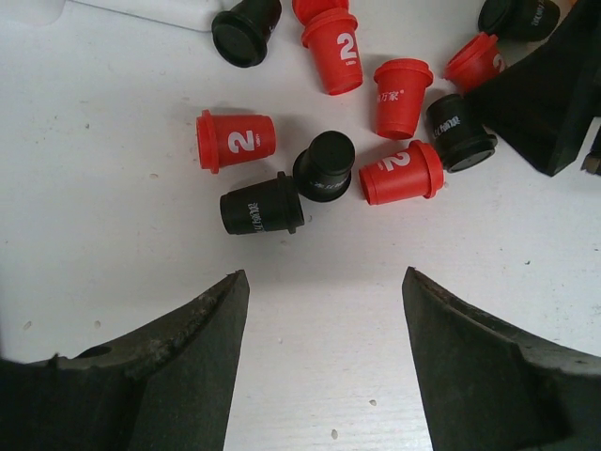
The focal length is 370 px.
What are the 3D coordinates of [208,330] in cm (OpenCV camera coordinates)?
(-2.4, 2.7, 9.5)

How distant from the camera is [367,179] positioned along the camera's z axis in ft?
0.707

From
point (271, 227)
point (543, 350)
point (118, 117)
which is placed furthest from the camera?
point (118, 117)

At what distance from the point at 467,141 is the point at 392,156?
4.5 centimetres

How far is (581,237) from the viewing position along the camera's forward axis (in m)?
0.247

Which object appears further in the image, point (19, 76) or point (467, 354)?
point (19, 76)

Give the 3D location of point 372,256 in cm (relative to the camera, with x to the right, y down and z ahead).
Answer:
(4.5, 1.9, 23.3)

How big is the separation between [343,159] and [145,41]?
0.512 ft

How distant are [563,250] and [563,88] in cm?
11.9

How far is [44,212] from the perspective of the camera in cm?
21.8

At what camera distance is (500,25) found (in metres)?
0.239

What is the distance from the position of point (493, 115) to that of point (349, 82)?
0.090 m

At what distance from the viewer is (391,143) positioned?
24.3 centimetres

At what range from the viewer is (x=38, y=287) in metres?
0.212

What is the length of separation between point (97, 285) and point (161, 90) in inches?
4.99

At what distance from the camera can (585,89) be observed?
158 mm

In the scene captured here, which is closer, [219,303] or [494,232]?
[219,303]

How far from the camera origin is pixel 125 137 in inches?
8.98

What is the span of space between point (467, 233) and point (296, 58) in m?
0.162

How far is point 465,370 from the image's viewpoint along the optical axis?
0.279 feet

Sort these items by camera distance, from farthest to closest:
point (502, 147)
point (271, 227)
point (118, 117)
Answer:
point (502, 147), point (118, 117), point (271, 227)

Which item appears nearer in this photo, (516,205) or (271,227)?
(271,227)

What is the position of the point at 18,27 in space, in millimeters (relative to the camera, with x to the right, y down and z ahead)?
(-179, -126, 231)
